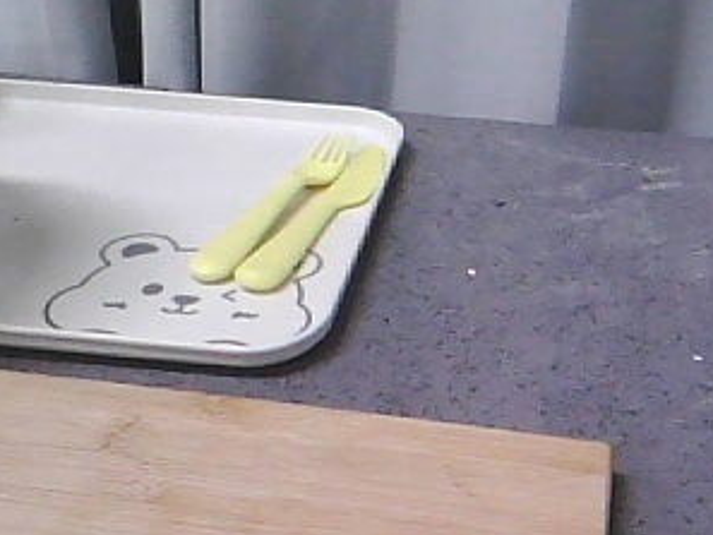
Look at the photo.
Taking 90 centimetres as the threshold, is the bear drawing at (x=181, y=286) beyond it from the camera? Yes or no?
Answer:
No.
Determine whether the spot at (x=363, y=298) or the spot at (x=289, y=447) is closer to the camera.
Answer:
spot at (x=289, y=447)
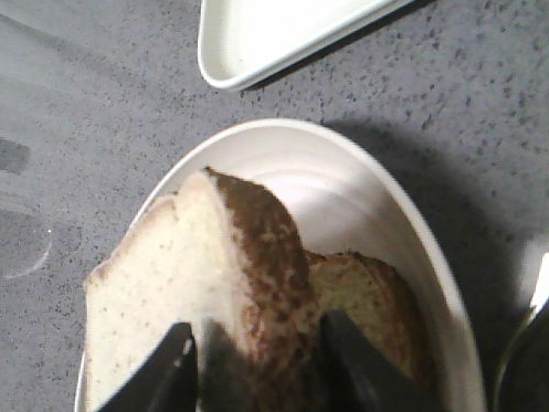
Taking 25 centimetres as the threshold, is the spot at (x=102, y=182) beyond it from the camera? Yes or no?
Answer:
Yes.
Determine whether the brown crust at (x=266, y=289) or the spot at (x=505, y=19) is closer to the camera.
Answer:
brown crust at (x=266, y=289)
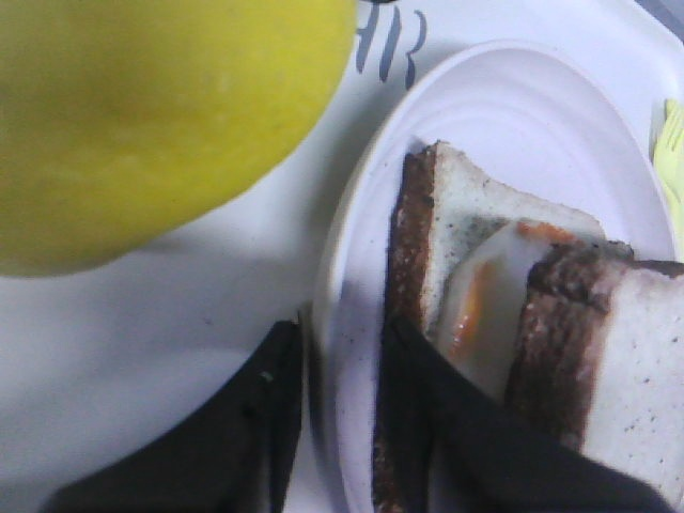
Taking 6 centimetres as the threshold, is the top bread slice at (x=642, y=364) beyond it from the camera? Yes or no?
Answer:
Yes.
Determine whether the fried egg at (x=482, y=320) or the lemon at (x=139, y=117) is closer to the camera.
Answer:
lemon
